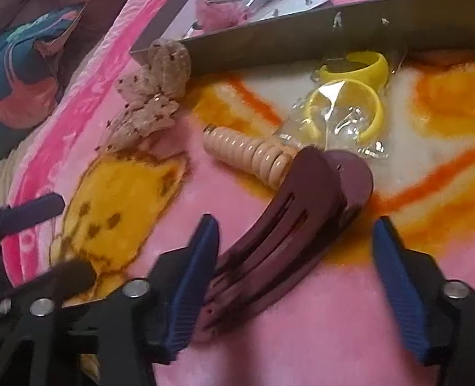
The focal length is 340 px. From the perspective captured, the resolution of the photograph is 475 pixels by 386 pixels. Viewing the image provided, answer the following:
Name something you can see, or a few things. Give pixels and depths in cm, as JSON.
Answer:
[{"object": "pink fleece blanket", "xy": [299, 372], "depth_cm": 11.9}]

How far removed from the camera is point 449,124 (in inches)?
4.95

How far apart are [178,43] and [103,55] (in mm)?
319

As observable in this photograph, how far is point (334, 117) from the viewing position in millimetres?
142

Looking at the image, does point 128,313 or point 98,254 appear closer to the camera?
point 128,313

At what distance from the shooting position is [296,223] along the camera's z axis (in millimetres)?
123

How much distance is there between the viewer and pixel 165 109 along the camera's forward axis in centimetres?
20.6

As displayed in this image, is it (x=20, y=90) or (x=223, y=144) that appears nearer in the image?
(x=223, y=144)

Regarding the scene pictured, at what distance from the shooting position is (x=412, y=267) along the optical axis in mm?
85

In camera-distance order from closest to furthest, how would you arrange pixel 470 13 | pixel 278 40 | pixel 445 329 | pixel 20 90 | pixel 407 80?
pixel 445 329, pixel 470 13, pixel 407 80, pixel 278 40, pixel 20 90

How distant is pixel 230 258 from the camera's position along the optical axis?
0.15 metres

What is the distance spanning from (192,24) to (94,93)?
16.7cm

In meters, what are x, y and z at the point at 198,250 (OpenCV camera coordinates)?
(-0.013, 0.018, 0.107)

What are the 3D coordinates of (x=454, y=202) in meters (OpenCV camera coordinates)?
(0.083, 0.006, 0.111)

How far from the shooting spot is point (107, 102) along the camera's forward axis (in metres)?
0.35

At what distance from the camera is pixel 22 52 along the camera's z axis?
442mm

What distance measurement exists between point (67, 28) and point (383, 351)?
0.64 meters

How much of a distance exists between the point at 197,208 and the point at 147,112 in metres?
0.08
